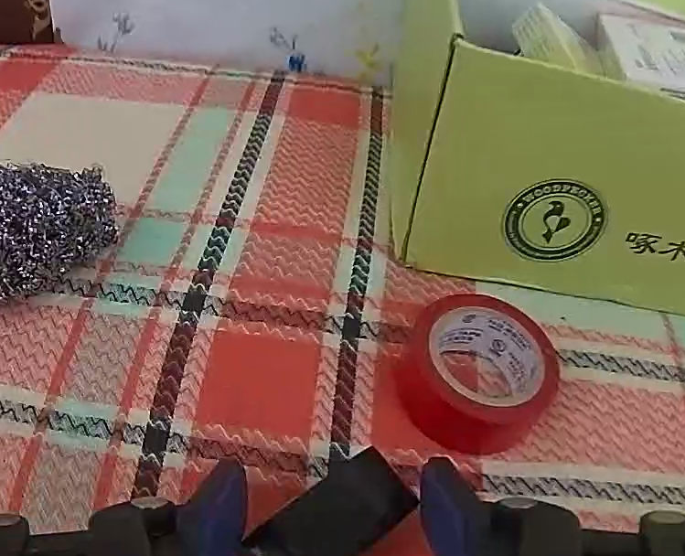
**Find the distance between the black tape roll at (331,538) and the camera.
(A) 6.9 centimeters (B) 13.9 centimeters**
B

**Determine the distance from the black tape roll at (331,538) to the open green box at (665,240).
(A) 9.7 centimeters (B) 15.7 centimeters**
B

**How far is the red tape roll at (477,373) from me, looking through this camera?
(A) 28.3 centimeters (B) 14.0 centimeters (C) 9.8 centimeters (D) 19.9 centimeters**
D

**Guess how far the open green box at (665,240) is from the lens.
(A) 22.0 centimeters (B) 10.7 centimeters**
A

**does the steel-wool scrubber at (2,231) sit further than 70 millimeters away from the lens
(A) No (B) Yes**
B

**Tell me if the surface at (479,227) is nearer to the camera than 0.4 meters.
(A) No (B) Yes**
B

